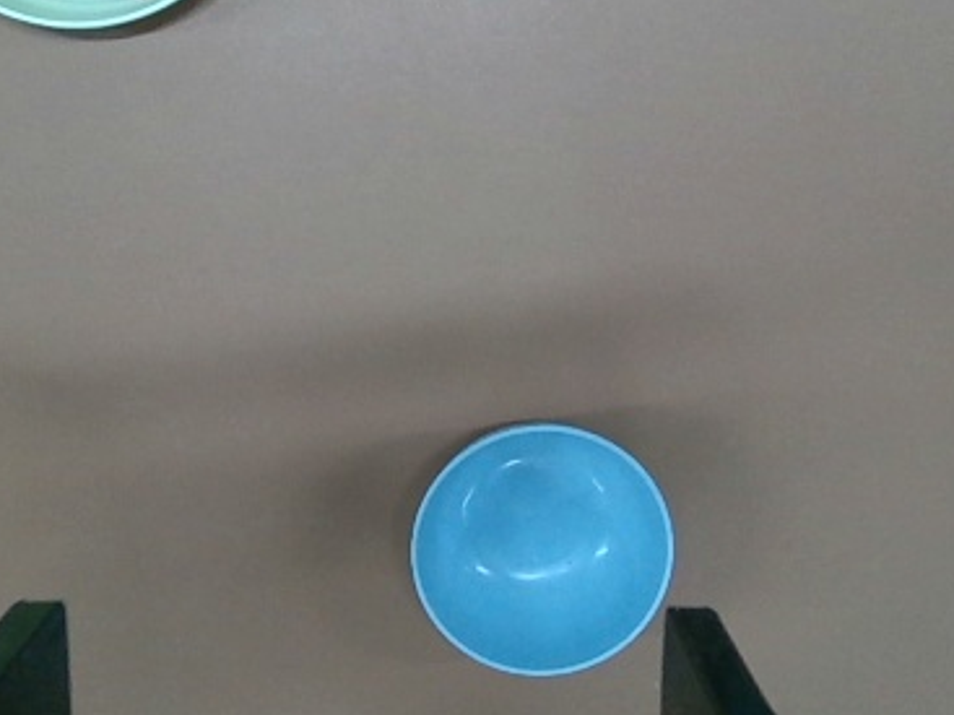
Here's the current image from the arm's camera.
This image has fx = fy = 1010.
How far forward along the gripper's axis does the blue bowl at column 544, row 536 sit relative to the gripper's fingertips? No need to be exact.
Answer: 15 inches
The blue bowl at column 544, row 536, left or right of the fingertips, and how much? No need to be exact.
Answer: 3 inches right
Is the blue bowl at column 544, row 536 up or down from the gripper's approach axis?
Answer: down
